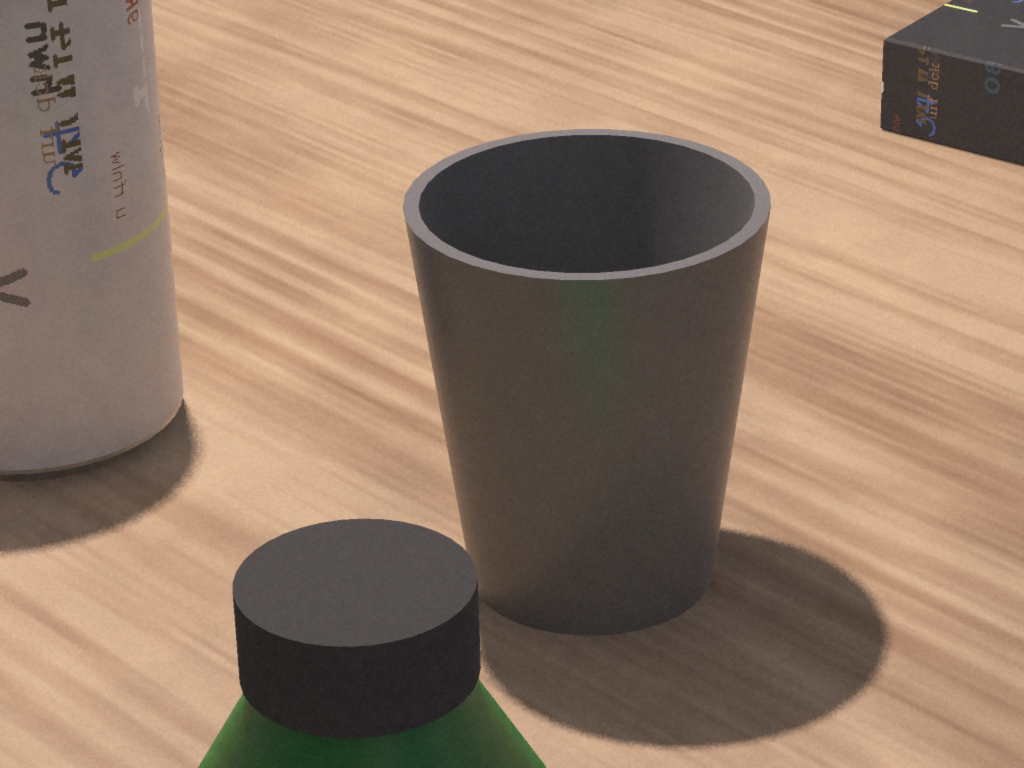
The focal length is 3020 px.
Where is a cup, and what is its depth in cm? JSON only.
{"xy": [589, 363], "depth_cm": 55.7}
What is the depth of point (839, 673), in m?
0.58
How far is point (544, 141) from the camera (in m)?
0.61
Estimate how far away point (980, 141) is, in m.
0.80
